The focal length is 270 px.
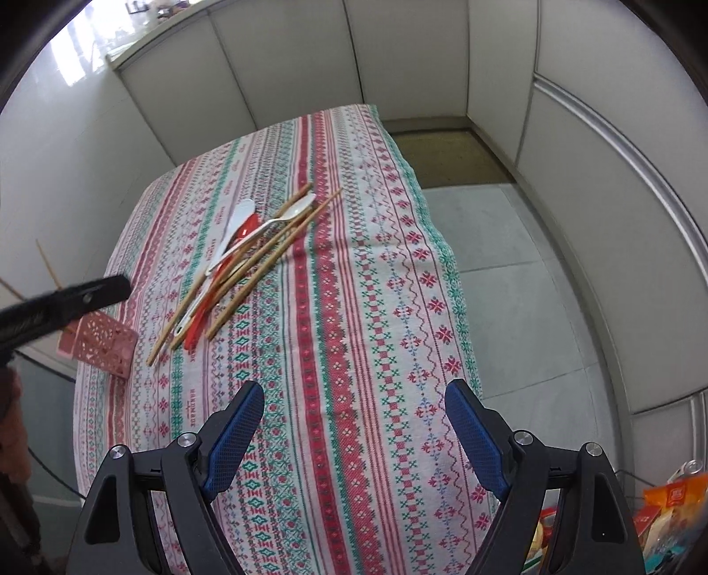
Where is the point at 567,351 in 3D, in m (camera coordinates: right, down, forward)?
(0.484, 0.093, 0.481)

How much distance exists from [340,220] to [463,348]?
0.20m

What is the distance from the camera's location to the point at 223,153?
1.534 ft

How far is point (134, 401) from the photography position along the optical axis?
24.6 centimetres

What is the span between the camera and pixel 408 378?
219mm

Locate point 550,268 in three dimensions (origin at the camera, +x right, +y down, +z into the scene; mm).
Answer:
(509, -110, 576)

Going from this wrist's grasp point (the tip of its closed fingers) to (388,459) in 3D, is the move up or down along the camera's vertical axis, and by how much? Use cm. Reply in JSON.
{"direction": "down", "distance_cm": 8.2}

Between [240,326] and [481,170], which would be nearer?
[240,326]

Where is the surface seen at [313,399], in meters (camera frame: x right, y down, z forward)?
(-0.036, 0.076, 0.225)

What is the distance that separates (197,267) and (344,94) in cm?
82.7

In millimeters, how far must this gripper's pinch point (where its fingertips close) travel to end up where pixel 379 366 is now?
101

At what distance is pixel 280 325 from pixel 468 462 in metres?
0.21

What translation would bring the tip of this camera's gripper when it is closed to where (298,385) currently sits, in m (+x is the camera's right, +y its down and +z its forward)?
(-0.052, 0.029, 0.102)

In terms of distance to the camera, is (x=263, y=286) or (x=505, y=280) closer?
(x=263, y=286)

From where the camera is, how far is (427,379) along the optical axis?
21.5 cm

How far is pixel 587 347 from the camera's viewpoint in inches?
18.60

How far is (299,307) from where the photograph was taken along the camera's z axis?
0.866ft

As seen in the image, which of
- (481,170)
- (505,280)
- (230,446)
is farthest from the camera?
(481,170)

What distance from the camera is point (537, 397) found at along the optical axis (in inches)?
17.97

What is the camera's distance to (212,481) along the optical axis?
2.37 inches

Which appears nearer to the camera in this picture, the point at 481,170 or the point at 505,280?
the point at 505,280

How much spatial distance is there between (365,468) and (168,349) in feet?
0.84

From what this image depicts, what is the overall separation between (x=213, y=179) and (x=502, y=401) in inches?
28.02

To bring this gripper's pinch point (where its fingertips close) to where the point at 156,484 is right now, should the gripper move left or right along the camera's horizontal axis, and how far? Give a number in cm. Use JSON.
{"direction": "left", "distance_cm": 6.3}

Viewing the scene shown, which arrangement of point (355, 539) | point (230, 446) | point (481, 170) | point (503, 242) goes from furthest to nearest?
point (481, 170)
point (503, 242)
point (355, 539)
point (230, 446)

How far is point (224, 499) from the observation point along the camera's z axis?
0.625ft

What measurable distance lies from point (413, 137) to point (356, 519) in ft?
3.72
